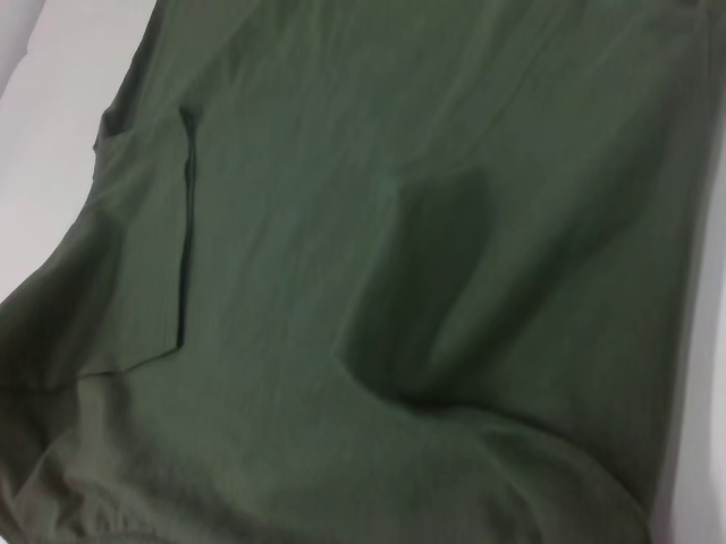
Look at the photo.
The camera sees the point at (442, 473) at a depth of 25.1cm.
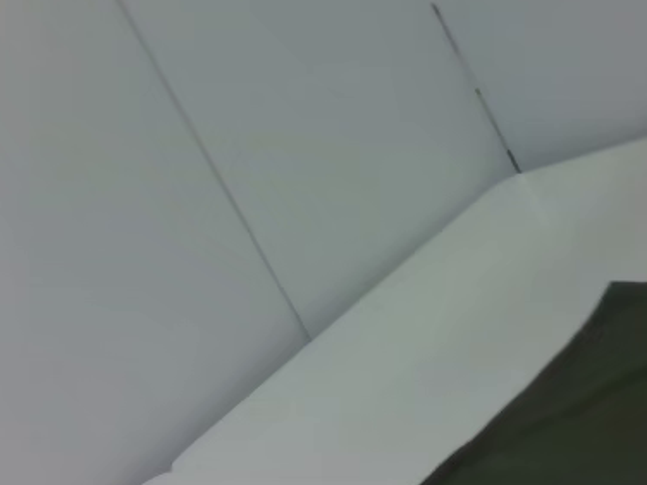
The camera sees the point at (212, 327) at a depth of 104.3cm.
